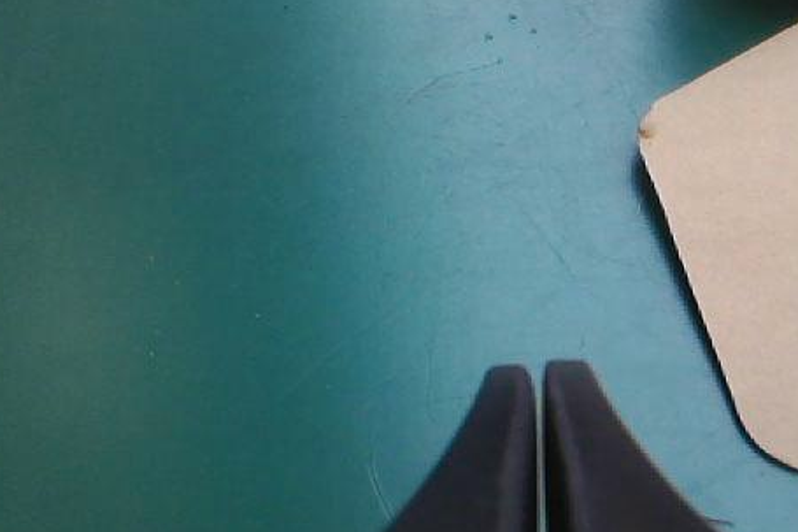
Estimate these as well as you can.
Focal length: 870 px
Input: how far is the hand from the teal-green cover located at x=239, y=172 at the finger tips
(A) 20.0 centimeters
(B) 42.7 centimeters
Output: (A) 20.0 centimeters
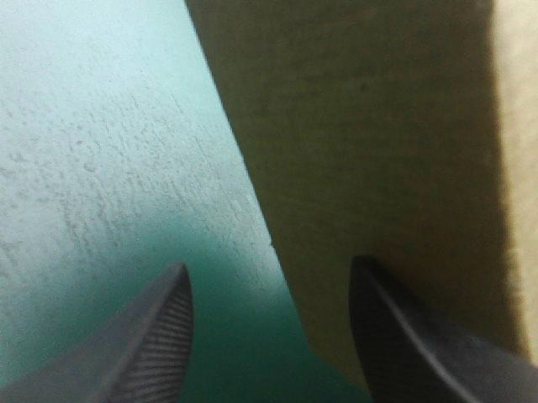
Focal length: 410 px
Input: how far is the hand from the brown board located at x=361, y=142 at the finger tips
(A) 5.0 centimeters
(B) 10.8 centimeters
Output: (A) 5.0 centimeters
